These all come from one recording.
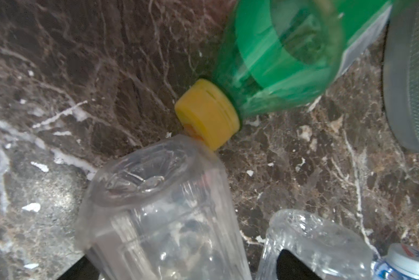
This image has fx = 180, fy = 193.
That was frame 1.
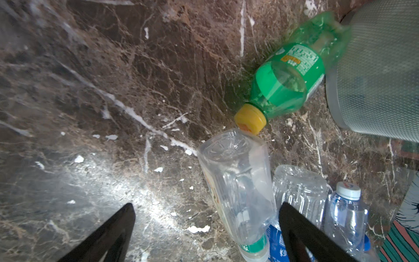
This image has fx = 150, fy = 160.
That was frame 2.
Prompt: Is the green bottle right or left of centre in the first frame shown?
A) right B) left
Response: A

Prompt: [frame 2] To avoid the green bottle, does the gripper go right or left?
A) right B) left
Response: B

